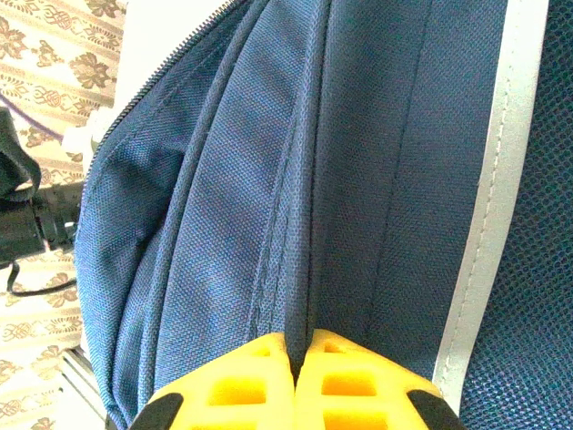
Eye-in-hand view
Question: In this image, which is closer: the surface at (447,249) or the surface at (140,125)?
Answer: The surface at (447,249).

Question: More than 9 inches between the camera and the surface at (553,169)? Yes or no?
Answer: No.

Question: Say the depth of the surface at (131,258).
Answer: About 5 inches.

Question: What's the straight distance from the surface at (140,125) over to the surface at (131,258)?
Answer: About 2 inches.

Question: please estimate depth for the surface at (421,180)
Answer: About 4 inches.

Question: Can you tell how far the surface at (456,16) is from the camera?
Answer: About 4 inches.

Question: What distance is there between the surface at (471,363) and the surface at (421,180)?
Answer: About 2 inches.

Question: Please report the distance between the lens and the surface at (471,363).
Answer: About 4 inches.

